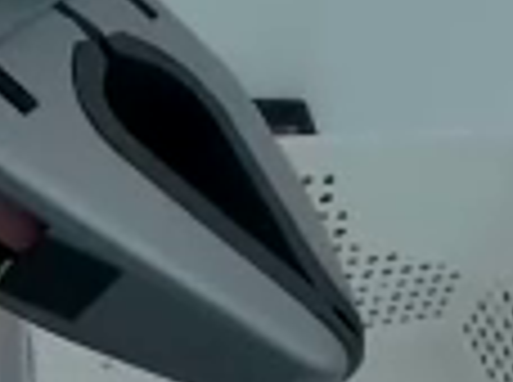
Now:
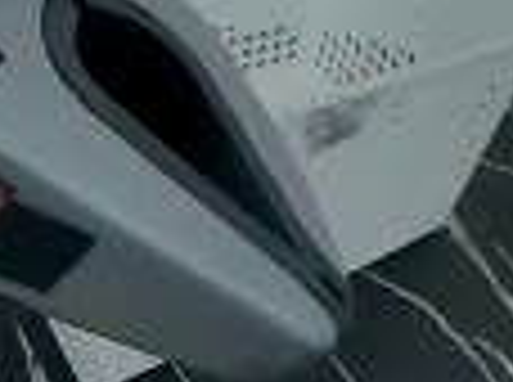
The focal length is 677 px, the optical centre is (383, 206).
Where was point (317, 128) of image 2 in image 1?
out of view
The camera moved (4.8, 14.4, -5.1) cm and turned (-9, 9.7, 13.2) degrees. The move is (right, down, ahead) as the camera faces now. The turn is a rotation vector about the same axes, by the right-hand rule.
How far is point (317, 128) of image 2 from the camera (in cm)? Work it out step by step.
Same point in image 1: out of view, so can't triangulate
Depth by eye ≈ 32.8 cm
